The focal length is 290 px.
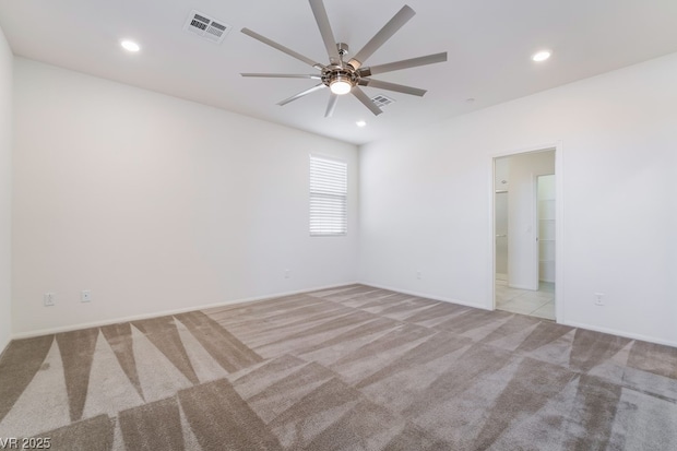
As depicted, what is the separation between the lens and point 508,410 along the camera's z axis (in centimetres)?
188

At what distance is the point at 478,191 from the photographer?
4.35m

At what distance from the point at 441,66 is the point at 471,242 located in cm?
254

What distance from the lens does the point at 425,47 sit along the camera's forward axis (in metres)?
2.81

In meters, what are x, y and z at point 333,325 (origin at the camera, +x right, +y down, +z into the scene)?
(-0.06, 1.19, 3.48)

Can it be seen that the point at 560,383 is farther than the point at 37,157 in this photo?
No

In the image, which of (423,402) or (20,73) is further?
(20,73)

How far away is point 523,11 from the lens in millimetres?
2349

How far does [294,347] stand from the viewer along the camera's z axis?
284 cm

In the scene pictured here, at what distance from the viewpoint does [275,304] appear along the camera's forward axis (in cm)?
448

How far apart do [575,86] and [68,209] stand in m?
6.09

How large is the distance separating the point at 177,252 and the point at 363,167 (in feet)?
12.7

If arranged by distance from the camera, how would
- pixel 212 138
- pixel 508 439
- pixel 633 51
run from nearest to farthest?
pixel 508 439, pixel 633 51, pixel 212 138

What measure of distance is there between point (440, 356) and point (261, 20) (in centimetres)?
336

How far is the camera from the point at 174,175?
399cm

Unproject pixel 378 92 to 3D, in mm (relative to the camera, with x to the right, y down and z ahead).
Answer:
(510, -1705, 3718)

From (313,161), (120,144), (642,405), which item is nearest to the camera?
(642,405)

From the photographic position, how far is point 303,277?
5.32 m

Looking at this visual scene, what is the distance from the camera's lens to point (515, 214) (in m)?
5.87

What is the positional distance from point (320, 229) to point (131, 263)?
9.97 ft

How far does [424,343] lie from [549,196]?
208 inches

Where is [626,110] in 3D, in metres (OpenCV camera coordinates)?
(3.15, -1.25, 3.18)

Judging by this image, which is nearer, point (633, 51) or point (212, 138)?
point (633, 51)
